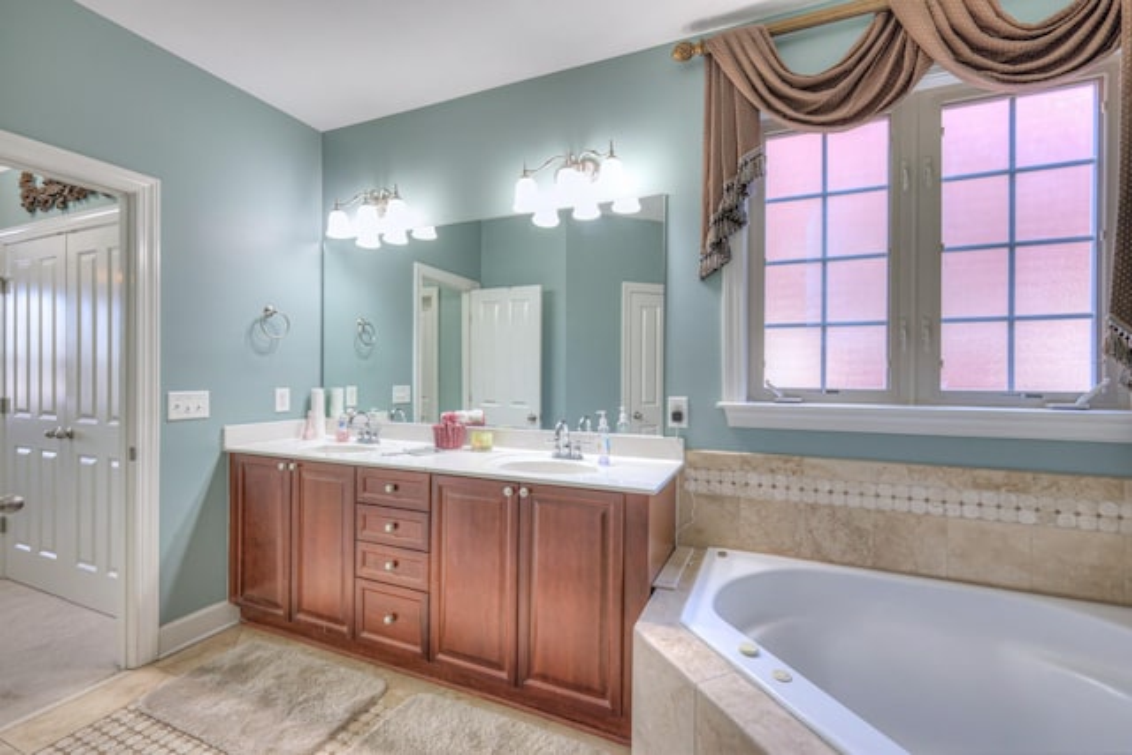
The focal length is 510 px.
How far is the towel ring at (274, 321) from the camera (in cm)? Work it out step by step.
Endpoints: (259, 315), (286, 335)
Physical size ≈ 18.0 cm
Size in the image = √((286 − 259)² + (335 − 315)²) = 34 px
Distance from the camera = focal length × physical size ÷ size in the image = 510 × 18.0 ÷ 34 = 270.0 cm
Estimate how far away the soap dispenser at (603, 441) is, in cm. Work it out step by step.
Endpoints: (602, 410), (604, 465)
Physical size ≈ 23.9 cm
Size in the image = √((604 − 602)² + (465 − 410)²) = 55 px
Distance from the camera = focal length × physical size ÷ size in the image = 510 × 23.9 ÷ 55 = 221.6 cm
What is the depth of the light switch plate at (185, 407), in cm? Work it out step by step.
Endpoints: (166, 405), (210, 405)
Physical size ≈ 19.5 cm
Size in the image = 210 − 166 = 44 px
Distance from the camera = focal length × physical size ÷ size in the image = 510 × 19.5 ÷ 44 = 226.0 cm
